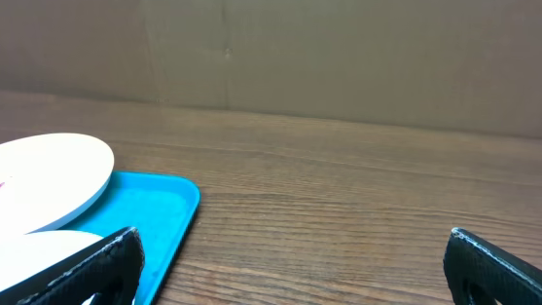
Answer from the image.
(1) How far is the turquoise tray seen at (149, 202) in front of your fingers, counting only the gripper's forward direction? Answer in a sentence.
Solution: Looking down the gripper's axis, the fingertips are behind the turquoise tray by 9.2 inches.
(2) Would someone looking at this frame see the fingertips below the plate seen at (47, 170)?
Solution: Yes.
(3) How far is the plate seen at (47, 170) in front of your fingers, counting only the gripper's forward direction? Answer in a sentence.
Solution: Looking down the gripper's axis, the fingertips are behind the plate seen at (47, 170) by 10.4 inches.
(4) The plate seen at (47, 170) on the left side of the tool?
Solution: yes
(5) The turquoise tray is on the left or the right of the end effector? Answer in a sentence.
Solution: In this image, the turquoise tray sits on the gripper's left.
